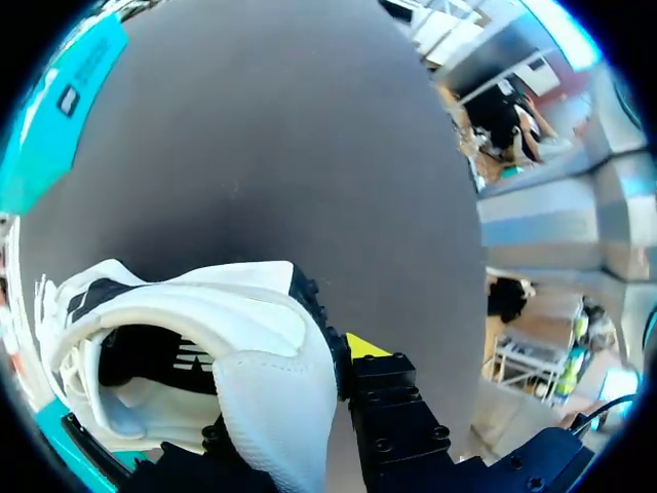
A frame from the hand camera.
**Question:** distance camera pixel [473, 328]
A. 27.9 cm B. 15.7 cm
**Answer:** A

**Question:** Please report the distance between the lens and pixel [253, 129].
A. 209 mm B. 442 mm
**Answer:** A

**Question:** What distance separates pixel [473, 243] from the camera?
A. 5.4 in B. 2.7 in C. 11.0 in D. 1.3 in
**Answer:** C

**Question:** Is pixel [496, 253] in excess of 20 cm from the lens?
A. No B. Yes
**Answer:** B

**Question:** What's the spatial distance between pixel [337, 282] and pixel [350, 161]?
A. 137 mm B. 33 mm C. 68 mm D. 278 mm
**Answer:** A

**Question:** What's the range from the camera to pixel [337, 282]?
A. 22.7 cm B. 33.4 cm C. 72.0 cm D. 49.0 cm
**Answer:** A

